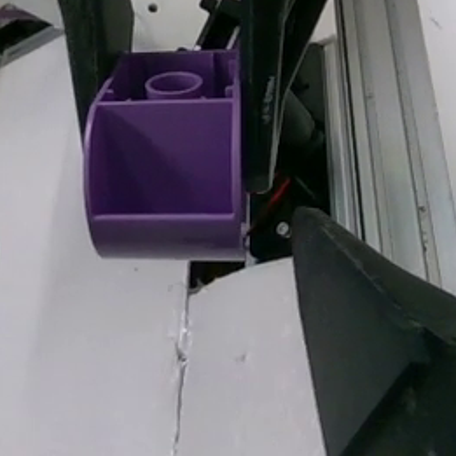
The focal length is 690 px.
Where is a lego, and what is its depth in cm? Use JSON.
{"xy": [166, 156], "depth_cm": 14.8}
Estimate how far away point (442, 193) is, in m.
0.468
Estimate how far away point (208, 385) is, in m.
0.499
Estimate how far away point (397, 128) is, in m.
0.522
